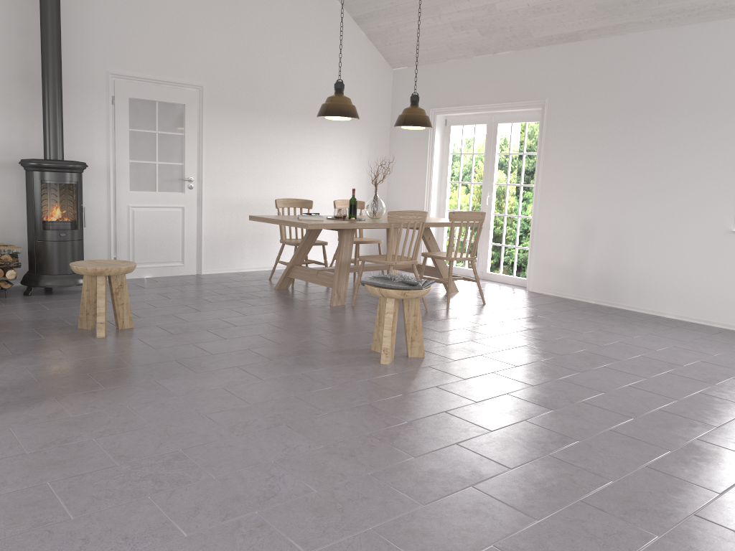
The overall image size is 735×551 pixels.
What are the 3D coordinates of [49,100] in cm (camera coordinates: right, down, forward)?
(-278, -153, 556)

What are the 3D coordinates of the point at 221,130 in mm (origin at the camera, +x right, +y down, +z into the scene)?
(-1632, -1616, 7111)

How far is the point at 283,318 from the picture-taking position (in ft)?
16.9

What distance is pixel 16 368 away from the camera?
11.7 feet

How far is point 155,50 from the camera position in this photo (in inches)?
257

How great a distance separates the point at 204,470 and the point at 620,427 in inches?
77.5

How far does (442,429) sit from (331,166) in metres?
5.65

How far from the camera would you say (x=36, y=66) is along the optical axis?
19.2ft

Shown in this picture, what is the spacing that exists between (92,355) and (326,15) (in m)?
5.49

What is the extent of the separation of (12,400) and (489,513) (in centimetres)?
232

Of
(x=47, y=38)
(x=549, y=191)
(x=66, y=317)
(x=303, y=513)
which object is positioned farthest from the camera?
(x=549, y=191)

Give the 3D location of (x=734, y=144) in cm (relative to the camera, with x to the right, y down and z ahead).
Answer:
(313, -112, 543)

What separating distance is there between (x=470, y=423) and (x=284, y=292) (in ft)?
11.7

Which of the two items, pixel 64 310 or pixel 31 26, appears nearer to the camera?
pixel 64 310

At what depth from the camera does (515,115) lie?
7352 millimetres

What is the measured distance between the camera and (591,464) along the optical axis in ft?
8.75

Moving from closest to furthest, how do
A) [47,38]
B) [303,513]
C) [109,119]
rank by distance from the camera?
[303,513] → [47,38] → [109,119]

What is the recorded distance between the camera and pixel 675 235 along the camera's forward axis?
19.2ft

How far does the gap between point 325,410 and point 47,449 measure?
1230mm

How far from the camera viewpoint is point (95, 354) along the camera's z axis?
3.92 meters

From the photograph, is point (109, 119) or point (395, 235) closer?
point (109, 119)

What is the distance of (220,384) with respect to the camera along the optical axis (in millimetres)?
3454

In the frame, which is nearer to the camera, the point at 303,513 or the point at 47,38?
the point at 303,513
